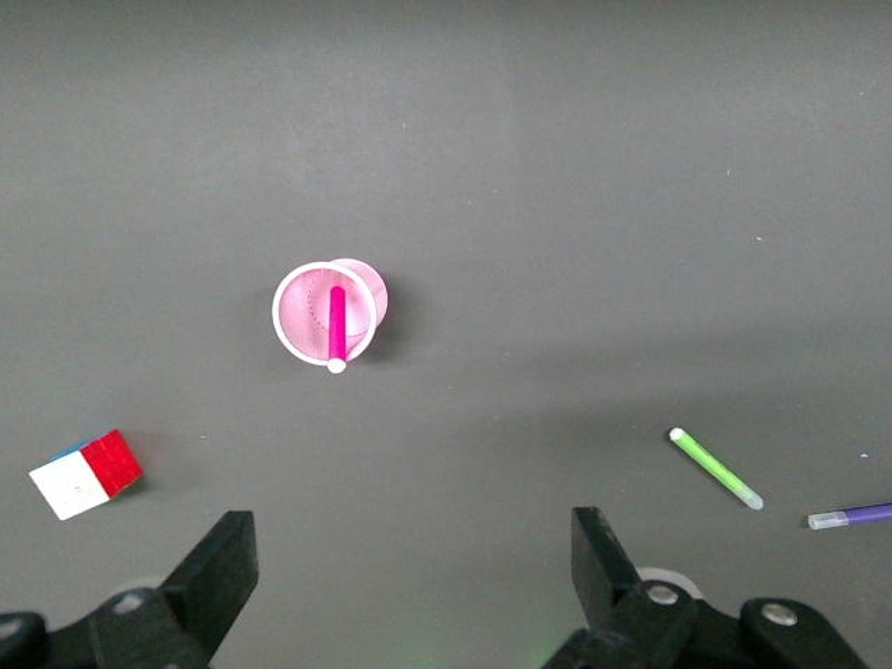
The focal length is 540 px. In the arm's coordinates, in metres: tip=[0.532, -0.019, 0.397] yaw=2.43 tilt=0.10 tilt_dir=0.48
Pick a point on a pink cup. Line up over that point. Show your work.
Pink cup: at (301, 310)
Going straight down, the gripper lands at: (455, 329)
Error right in the image ≈ -0.148 m
Error up in the image ≈ 0.027 m
Image right, in the arm's axes = (cos(yaw), sin(yaw)) = (cos(2.43), sin(2.43)) = (-0.757, 0.653)
Image up, in the arm's axes = (-sin(yaw), cos(yaw)) = (-0.653, -0.757)
Move = error right × image right + error up × image up = -0.148 × (-0.757, 0.653) + 0.027 × (-0.653, -0.757) = (0.094, -0.117) m
New position = tip + move = (0.532, -0.019) + (0.094, -0.117) = (0.626, -0.136) m
Length of the move = √(0.094² + (-0.117)²) = 0.150 m
Lined up already (within 0.02 m)? 0.150 ≥ 0.02, so no
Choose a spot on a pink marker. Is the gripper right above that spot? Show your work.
Pink marker: at (339, 296)
Going straight down, the gripper lands at: (455, 329)
Error right in the image ≈ -0.107 m
Error up in the image ≈ 0.041 m
Image right, in the arm's axes = (cos(yaw), sin(yaw)) = (cos(2.43), sin(2.43)) = (-0.757, 0.653)
Image up, in the arm's axes = (-sin(yaw), cos(yaw)) = (-0.653, -0.757)
Move = error right × image right + error up × image up = -0.107 × (-0.757, 0.653) + 0.041 × (-0.653, -0.757) = (0.054, -0.101) m
New position = tip + move = (0.532, -0.019) + (0.054, -0.101) = (0.586, -0.120) m
Length of the move = √(0.054² + (-0.101)²) = 0.115 m
Lined up (within 0.02 m)? 0.115 ≥ 0.02, so no
